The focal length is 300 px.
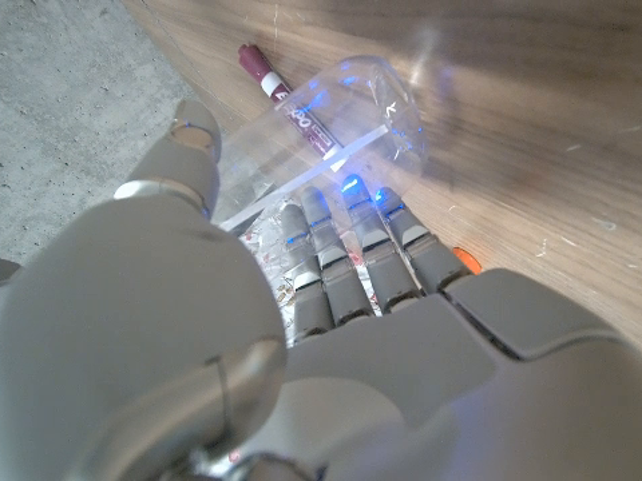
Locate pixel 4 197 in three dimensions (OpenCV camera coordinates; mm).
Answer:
(-643, -81, 680)

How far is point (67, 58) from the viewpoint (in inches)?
25.05

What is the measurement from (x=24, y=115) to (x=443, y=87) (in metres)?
0.82

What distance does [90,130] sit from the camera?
0.71 metres

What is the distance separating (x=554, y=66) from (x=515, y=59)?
1.2cm

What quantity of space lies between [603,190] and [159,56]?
0.85m

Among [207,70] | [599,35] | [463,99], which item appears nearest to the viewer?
[599,35]

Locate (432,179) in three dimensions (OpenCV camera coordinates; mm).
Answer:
(74, -36, 191)

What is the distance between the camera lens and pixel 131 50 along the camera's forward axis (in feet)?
2.24

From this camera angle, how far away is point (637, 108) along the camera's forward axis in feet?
0.25

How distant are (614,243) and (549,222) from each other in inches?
1.02

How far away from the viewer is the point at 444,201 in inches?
7.80

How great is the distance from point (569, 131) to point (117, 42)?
0.83m

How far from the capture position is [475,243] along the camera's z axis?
0.675 ft

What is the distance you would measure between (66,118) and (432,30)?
31.97 inches

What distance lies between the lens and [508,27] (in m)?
0.09

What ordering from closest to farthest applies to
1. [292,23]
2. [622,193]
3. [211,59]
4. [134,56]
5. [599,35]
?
[599,35] < [622,193] < [292,23] < [211,59] < [134,56]

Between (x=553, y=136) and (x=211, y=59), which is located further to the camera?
(x=211, y=59)

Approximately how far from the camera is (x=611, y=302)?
0.14 metres

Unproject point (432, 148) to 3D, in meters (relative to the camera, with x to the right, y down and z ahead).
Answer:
(0.064, -0.048, 0.166)

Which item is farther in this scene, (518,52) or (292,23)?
(292,23)

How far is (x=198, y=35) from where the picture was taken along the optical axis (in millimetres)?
374
